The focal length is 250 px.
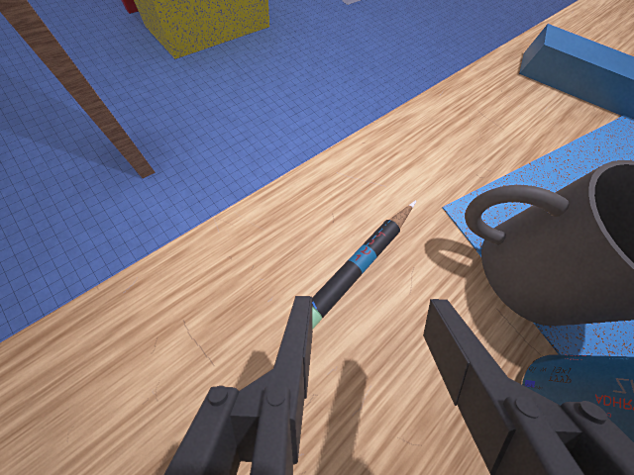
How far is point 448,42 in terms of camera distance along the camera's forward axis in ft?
6.655

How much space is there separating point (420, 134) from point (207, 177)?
1252mm

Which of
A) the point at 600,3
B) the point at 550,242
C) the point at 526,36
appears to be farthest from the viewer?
the point at 600,3

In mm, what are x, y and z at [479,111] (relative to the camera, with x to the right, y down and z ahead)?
(170, -132, 264)

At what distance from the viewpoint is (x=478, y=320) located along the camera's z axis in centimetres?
17.6

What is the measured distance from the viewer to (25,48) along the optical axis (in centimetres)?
149.7

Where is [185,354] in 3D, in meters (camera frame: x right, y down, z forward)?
(-0.077, 0.068, 0.148)

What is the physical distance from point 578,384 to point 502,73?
12.81 inches

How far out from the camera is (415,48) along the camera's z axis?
194.0cm

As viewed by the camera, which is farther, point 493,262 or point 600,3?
point 600,3

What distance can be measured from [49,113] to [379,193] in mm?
1949

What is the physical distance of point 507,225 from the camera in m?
0.181

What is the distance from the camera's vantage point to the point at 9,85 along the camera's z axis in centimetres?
137.9

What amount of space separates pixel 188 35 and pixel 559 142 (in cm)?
200.8

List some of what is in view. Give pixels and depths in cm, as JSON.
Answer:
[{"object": "mug", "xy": [564, 248], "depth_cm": 13.5}, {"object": "marker", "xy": [357, 265], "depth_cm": 16.7}, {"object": "block", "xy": [581, 69], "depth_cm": 27.3}]

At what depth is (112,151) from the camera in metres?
1.286

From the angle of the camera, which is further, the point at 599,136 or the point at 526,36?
the point at 526,36

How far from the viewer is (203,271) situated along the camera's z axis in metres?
0.168
